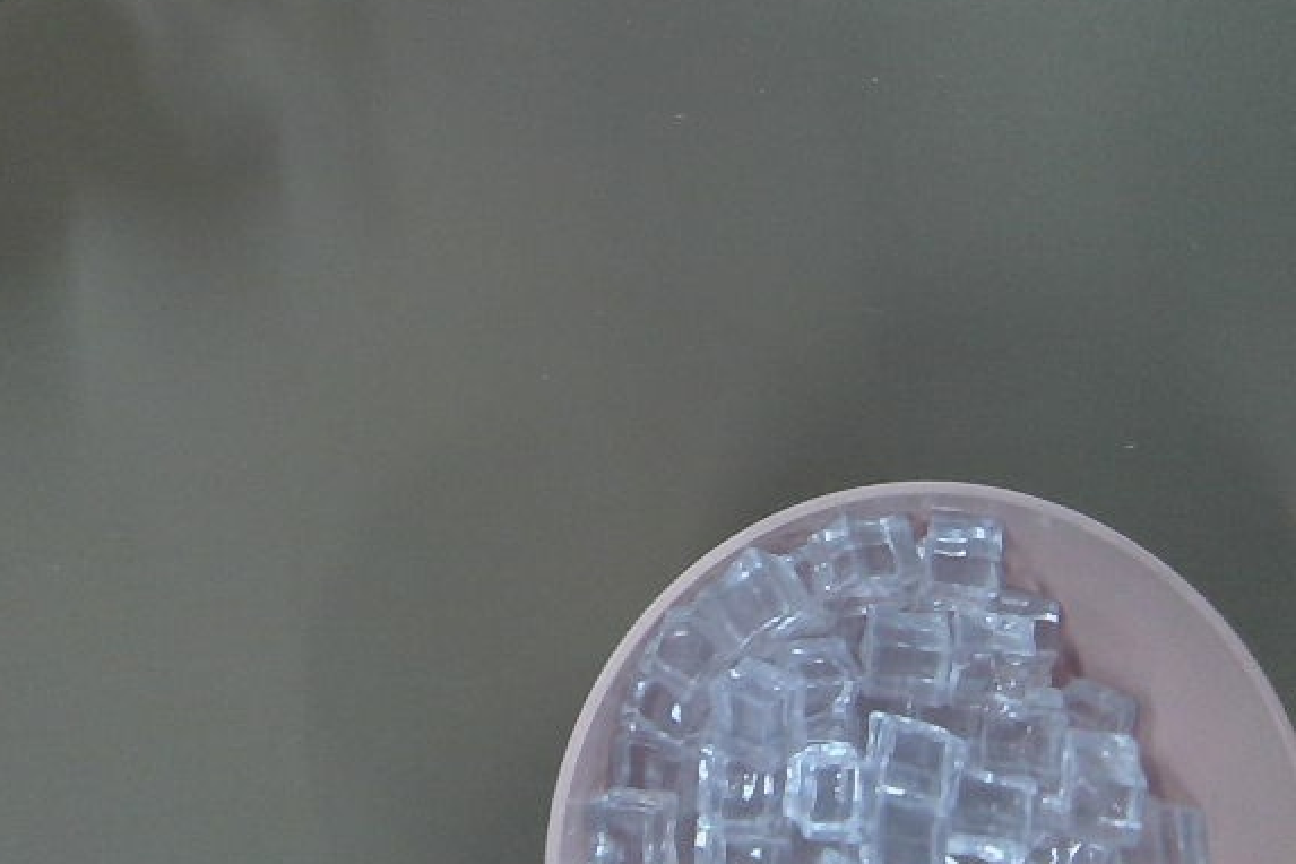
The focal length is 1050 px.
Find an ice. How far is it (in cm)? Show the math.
Position in the image: (629, 824)
Edges: (589, 839), (672, 839)
Size in the image = 672 - 589 = 83 px
Actual size: about 2.5 cm
Depth = focal length * actual size / size in the image = 1050 * 2.5 / 83 = 31.6 cm
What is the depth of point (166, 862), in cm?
35.7
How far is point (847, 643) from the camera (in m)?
0.311
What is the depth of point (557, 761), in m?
0.363
